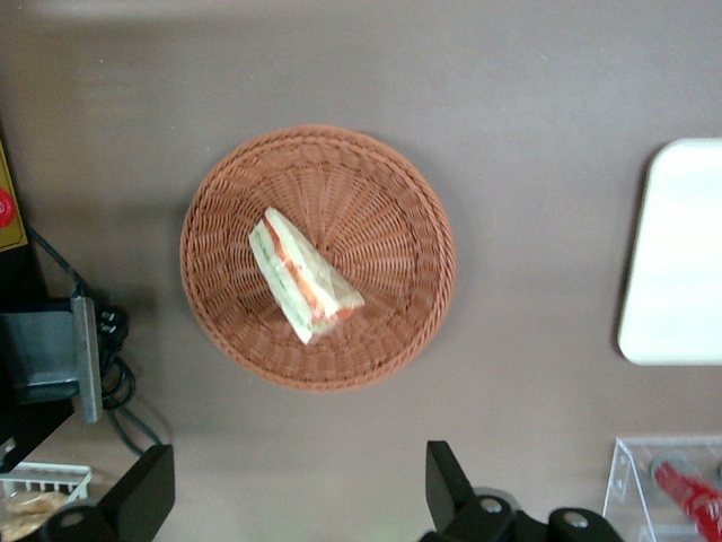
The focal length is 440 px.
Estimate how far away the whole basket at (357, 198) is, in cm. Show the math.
Real size: about 29.0 cm
Opposite edges: (184, 224), (451, 291)
Apparent size = sqrt((451 - 184)^2 + (291 - 224)^2) = 275 px
Distance from the camera = focal length * real size / apparent size = 440 * 29.0 / 275 = 46.4 cm
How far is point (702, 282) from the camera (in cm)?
51.7
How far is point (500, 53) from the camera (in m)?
0.453
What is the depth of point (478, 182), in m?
0.490
